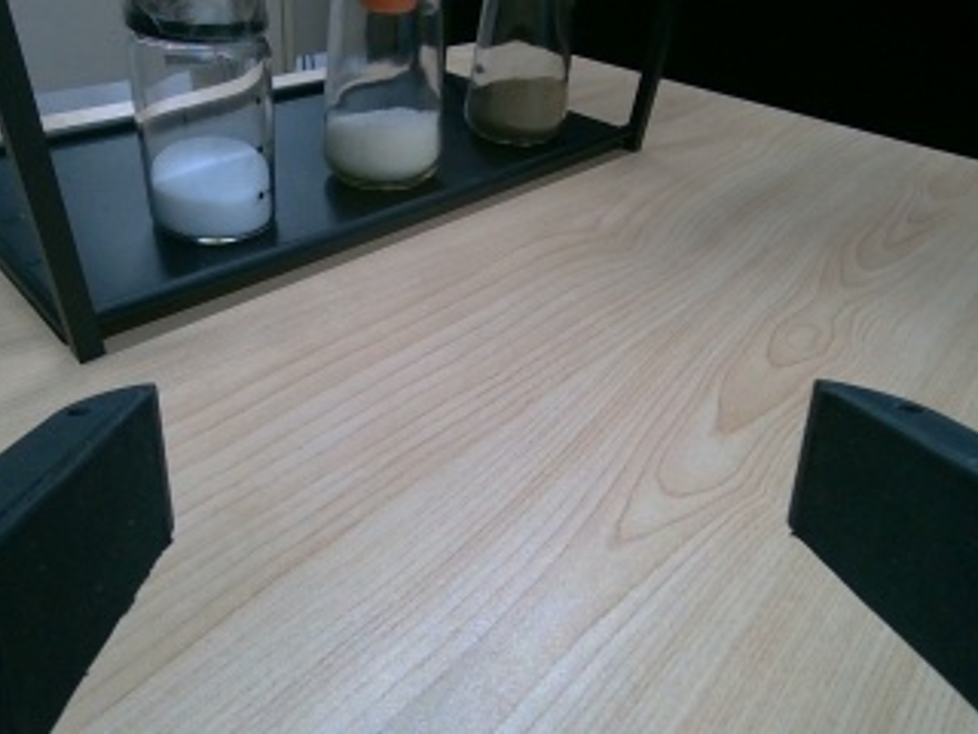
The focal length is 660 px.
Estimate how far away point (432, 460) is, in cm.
21.7
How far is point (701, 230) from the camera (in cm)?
38.4
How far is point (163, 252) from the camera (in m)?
0.305
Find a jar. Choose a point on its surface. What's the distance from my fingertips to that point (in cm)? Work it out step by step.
Where the fingertips would meet: at (469, 406), depth ~ 11.2 cm
Jar: at (383, 32), depth ~ 32.6 cm
Forward = object depth - fingertip depth = 32.6 - 11.2 = 21.4 cm
Right of the fingertips ~ -2.2 cm
Down from the fingertips ~ -17.2 cm
Total distance = sqrt(forward**2 + right**2 + down**2) = sqrt(21.4**2 + (-2.2)**2 + (-17.2)**2) = 27.5 cm
